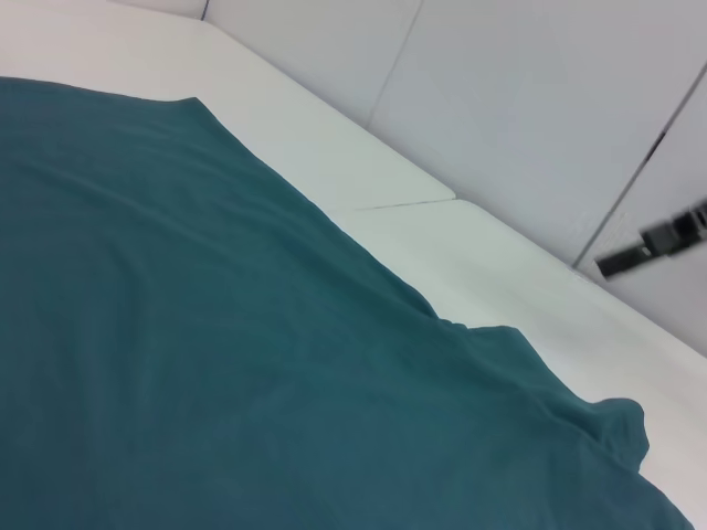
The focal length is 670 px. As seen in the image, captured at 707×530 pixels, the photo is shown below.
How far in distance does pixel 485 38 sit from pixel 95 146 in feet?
1.791

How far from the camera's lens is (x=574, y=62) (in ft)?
2.760

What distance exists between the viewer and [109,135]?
24.46 inches

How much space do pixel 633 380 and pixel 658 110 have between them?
335 mm

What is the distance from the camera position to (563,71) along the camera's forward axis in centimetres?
85.1

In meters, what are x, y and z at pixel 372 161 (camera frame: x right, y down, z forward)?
(0.036, -0.145, 0.903)

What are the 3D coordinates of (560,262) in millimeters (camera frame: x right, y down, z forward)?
(280, -9, 881)

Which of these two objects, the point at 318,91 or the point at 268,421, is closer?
the point at 268,421

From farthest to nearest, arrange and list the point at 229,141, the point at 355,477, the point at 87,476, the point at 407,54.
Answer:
the point at 407,54 → the point at 229,141 → the point at 355,477 → the point at 87,476

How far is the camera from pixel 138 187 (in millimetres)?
566

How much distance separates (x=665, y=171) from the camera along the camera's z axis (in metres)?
0.801

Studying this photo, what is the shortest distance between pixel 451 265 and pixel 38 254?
0.417 m

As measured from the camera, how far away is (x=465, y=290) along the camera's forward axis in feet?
2.217

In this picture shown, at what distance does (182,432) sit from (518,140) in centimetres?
67.6

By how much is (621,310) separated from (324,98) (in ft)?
1.787

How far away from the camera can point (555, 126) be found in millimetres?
868

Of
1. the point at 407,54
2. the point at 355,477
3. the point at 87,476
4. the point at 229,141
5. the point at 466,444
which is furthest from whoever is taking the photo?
the point at 407,54

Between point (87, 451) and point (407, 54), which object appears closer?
point (87, 451)

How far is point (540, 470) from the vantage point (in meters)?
0.463

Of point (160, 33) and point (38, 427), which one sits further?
point (160, 33)

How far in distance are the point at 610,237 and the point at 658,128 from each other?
0.141 metres

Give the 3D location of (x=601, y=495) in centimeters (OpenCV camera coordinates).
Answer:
(17.5, 15.5, 46.6)

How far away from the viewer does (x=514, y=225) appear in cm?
92.1
